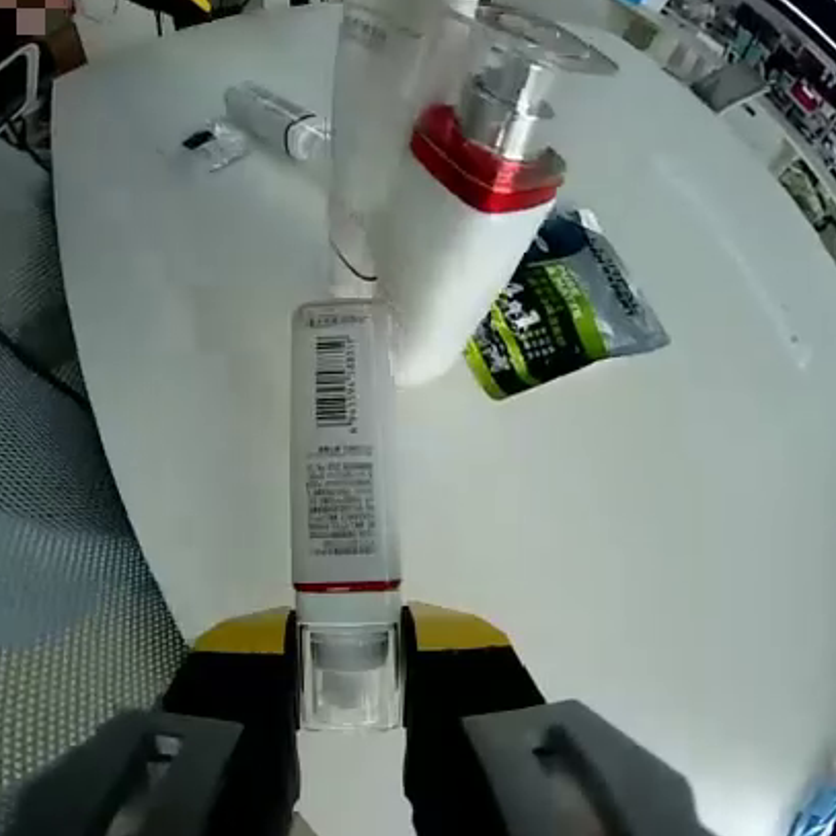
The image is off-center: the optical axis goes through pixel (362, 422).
Relative to the camera, where is the small bottle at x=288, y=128? Axes are x right, y down, z forward; units are millimeters. -> (-44, -192, 240)
Assuming the axes x right, y down, z forward, what is the location of the Revitalift tube in millimeters relative to the camera? -> (-3, 26, 108)
